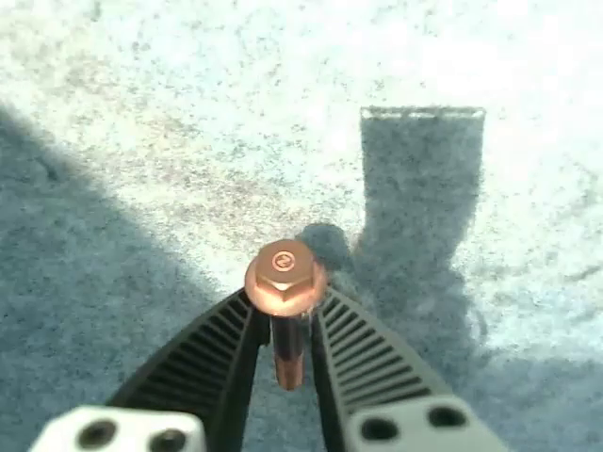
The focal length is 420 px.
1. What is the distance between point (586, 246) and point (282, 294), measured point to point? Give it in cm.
11.5 cm
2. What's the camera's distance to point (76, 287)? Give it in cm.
16.9 cm
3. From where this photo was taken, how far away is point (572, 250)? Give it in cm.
15.3 cm
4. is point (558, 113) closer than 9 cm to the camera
no
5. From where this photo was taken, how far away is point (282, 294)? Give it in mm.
110 mm
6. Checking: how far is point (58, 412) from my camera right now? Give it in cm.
20.8 cm
